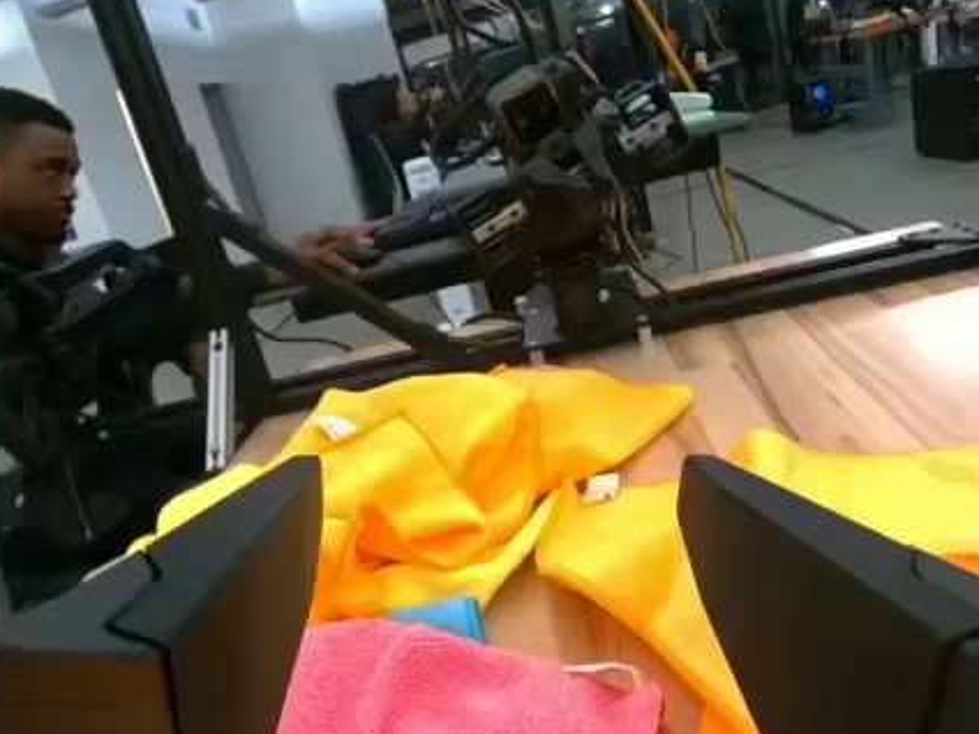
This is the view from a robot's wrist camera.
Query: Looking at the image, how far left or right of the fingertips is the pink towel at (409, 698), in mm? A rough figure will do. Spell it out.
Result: left: twenty-six millimetres
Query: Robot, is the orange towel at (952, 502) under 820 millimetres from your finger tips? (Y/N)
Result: Y
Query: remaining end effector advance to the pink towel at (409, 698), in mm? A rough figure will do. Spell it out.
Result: one hundred forty-seven millimetres
